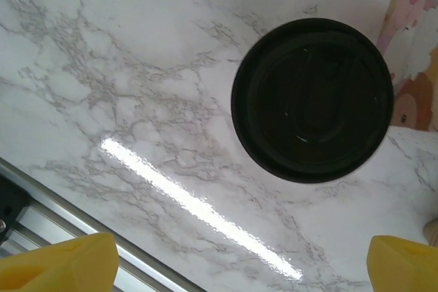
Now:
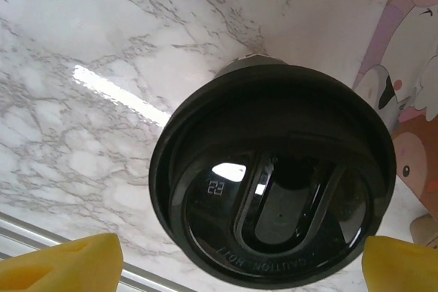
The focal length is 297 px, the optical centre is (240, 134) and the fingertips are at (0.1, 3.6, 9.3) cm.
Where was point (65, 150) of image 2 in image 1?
[130, 139]
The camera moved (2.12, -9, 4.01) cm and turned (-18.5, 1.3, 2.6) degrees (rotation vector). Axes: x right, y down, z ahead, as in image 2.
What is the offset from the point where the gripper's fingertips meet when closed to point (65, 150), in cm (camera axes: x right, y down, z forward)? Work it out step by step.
In image 1: (130, 139)
Lens distortion: small
With the camera's turn undone = (130, 139) rotated by (18.5, -1.3, -2.6) degrees = (115, 45)
Shift in y = 45 - 150 = -105 px
Pixels from centre = 45 - 134 = -89 px
Depth = (focal length · move down - pixels from centre · move ahead) / shift = (297 · (-9) - (-89) · 4.01) / (-105) = (-2673 - (-356.89)) / (-105) = -2316.11 / (-105) = 22.1 cm
Right of the camera ≈ -13.2 cm
Down from the camera ≈ 1.1 cm
From the fingertips = (right, down, depth) - fingertips = (-13.2, 1.1, 22.1) - (0.1, 3.6, 9.3) = (-13.3, -2.5, 12.8) cm
Between the fingers? no
